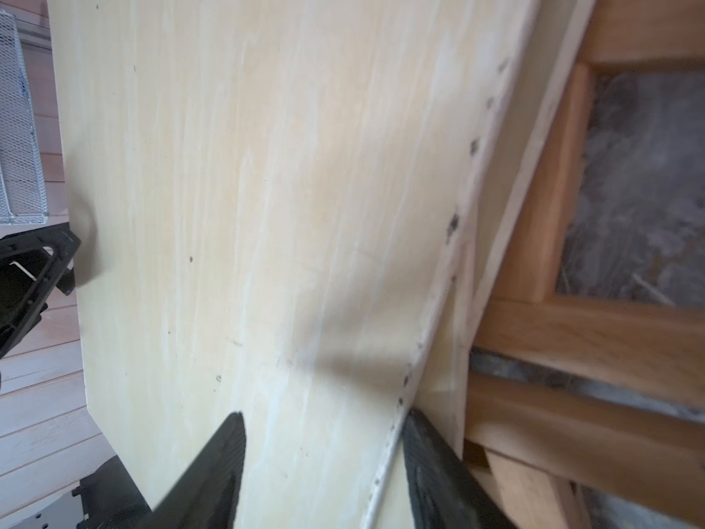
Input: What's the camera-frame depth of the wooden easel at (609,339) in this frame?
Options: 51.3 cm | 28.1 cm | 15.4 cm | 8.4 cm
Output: 8.4 cm
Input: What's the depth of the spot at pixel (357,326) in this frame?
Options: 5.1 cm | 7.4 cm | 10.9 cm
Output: 10.9 cm
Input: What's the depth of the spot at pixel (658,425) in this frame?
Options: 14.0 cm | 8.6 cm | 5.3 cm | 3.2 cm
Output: 8.6 cm
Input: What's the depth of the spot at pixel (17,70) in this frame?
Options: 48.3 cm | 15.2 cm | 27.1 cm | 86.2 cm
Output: 48.3 cm
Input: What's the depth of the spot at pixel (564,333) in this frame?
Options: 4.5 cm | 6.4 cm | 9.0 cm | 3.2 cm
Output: 9.0 cm
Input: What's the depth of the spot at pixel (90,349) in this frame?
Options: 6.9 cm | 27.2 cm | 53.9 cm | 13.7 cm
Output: 27.2 cm
